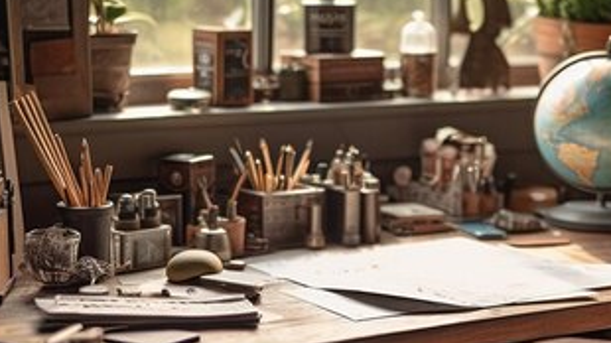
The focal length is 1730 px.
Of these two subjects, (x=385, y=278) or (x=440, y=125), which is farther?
(x=440, y=125)

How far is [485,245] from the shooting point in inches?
147

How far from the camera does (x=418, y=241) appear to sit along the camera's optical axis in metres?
3.76

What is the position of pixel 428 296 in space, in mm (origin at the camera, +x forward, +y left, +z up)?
(3210, -230, -233)

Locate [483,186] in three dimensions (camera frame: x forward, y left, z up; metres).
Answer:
(4.00, -0.41, -0.03)

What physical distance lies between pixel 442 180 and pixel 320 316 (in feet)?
3.14

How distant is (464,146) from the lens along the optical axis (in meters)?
3.97

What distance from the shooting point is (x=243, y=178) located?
368 cm

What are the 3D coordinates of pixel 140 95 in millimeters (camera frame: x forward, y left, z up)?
(3943, 373, 172)

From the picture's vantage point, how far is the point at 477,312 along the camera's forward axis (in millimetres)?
3141

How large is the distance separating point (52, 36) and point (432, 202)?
96 cm

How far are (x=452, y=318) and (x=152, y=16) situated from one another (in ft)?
4.08

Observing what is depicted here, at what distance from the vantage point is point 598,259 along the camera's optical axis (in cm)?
362

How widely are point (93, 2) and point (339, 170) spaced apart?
2.13 ft

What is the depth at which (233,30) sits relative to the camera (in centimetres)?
386

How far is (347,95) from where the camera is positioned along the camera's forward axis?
4036 mm

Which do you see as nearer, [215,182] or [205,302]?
[205,302]

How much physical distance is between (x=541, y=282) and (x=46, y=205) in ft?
3.41

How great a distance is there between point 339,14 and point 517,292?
1.00m

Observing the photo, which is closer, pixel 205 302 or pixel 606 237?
pixel 205 302

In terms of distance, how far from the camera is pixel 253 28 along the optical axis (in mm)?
4077
